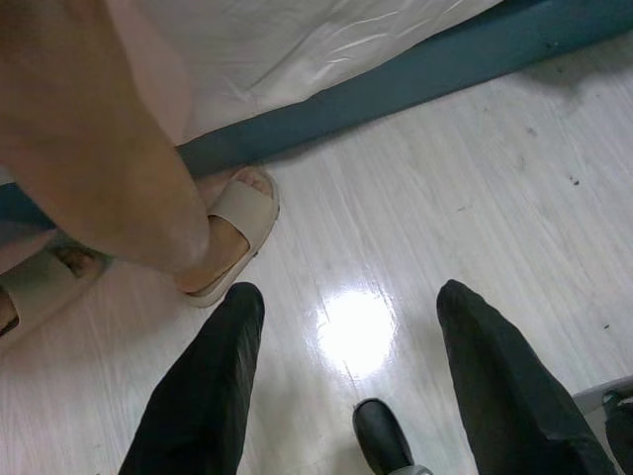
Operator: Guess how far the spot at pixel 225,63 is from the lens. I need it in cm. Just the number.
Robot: 45.1
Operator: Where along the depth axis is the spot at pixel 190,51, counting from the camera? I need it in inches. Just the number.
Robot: 16.5
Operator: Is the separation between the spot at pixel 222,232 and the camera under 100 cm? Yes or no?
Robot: Yes
